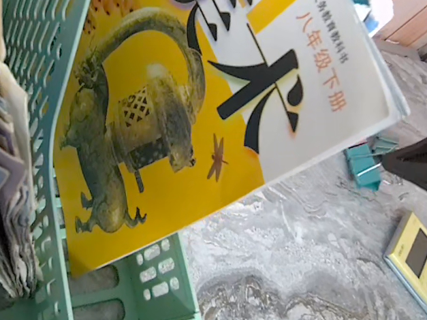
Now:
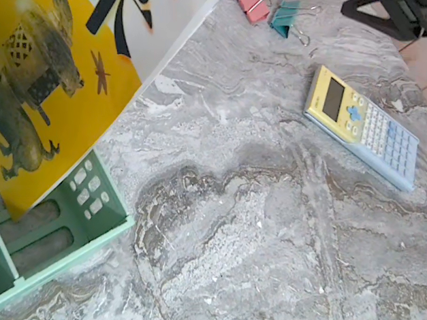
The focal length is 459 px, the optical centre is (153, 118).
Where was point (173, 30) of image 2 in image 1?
[322, 141]
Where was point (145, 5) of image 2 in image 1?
[293, 108]
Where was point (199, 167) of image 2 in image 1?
[265, 281]
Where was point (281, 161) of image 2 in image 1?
[351, 302]
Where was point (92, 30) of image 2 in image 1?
[222, 115]
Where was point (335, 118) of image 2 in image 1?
[418, 273]
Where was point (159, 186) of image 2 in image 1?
[220, 288]
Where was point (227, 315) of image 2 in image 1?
out of view
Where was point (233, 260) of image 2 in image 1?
out of view
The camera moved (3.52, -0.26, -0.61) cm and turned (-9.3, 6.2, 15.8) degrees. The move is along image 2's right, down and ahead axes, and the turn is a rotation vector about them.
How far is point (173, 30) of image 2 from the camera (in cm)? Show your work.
Same point in image 1: (322, 141)
Lens distortion: small, but non-square pixels can throw off triangulation
Depth ≈ 19.7 cm
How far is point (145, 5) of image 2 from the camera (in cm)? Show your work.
Same point in image 1: (293, 108)
Lens distortion: small, but non-square pixels can throw off triangulation
Depth ≈ 20.8 cm
